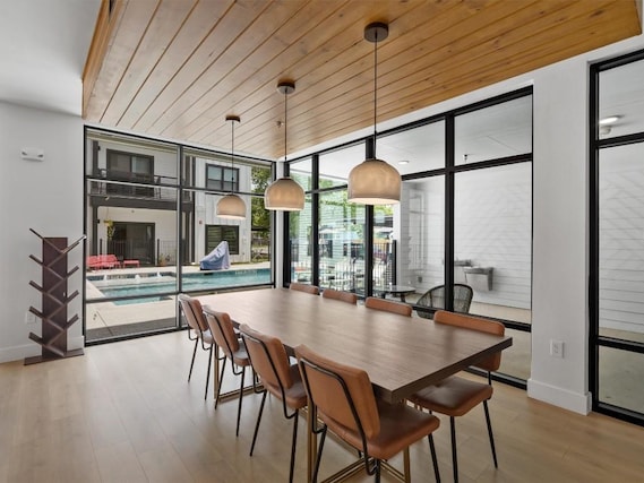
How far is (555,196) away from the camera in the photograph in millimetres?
2895

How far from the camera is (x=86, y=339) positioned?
4.50 meters

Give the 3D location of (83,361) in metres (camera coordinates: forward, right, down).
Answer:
(3.95, -2.69, 1.35)

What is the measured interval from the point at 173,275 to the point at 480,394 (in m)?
4.44

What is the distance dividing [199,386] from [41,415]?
1182mm

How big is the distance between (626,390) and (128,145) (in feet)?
19.6

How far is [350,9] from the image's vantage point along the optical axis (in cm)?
207

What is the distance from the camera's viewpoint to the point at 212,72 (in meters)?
2.87

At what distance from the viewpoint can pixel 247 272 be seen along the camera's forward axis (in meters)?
6.03

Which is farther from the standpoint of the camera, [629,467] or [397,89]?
[397,89]

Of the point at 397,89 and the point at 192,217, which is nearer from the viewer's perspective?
the point at 397,89

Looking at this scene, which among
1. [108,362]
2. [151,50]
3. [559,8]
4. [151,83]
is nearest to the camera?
[559,8]

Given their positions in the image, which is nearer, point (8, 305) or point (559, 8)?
point (559, 8)

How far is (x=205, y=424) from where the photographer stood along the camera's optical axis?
263cm

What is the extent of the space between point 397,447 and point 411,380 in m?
0.32

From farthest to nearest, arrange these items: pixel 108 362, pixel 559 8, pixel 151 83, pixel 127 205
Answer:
pixel 127 205, pixel 108 362, pixel 151 83, pixel 559 8

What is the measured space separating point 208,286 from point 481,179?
13.7ft

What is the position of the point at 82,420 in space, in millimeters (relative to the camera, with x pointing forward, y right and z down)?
(2686, -1835, 1369)

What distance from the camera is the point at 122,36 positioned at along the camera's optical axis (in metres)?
2.39

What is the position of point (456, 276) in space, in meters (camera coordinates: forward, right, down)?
(3.71, 1.44, 0.38)

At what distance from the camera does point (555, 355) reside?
2883 mm

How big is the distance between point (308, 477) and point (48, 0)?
3446 millimetres

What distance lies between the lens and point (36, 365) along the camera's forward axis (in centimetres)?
381
